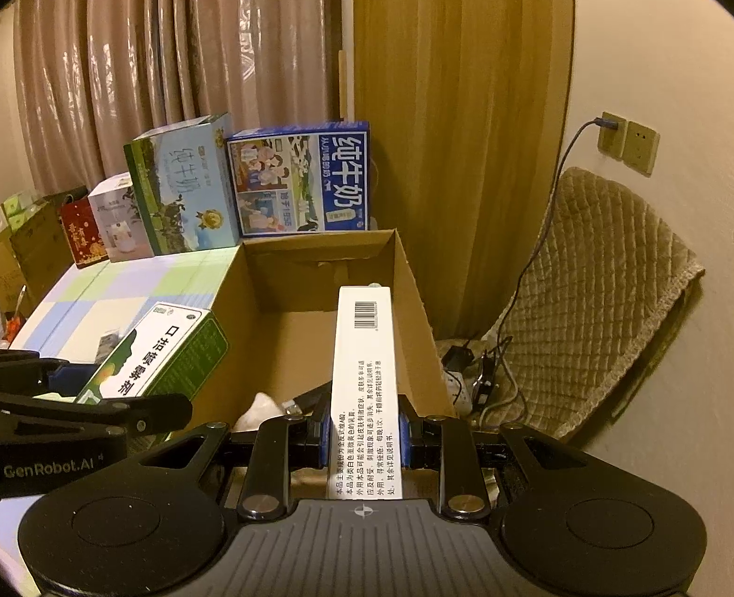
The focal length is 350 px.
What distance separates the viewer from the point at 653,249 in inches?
16.49

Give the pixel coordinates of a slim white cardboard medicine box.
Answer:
[364, 384]

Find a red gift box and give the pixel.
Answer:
(80,233)

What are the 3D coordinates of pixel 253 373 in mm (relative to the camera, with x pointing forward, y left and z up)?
(437, 148, -97)

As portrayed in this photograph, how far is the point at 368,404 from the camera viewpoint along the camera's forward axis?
0.118 m

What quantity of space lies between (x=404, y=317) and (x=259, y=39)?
139.7 centimetres

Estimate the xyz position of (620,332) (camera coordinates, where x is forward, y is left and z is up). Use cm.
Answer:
(48.9, -43.6, -5.1)

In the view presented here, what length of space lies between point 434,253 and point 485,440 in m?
0.833

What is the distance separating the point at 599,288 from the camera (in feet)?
1.843

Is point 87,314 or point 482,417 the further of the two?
point 482,417

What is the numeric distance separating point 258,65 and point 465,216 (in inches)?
43.45

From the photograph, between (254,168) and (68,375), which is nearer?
(68,375)

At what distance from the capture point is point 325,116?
1.378 meters

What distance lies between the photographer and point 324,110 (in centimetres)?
136.2

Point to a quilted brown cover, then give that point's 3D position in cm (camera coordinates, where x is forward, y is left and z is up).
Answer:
(599, 294), at (56.0, -43.8, 1.3)

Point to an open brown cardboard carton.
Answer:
[411, 294]

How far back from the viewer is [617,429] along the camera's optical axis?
565mm

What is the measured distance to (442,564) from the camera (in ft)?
0.133

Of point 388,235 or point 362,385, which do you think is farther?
point 388,235

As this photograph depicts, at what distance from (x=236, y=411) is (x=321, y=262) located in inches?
9.02

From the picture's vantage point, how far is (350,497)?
95 mm
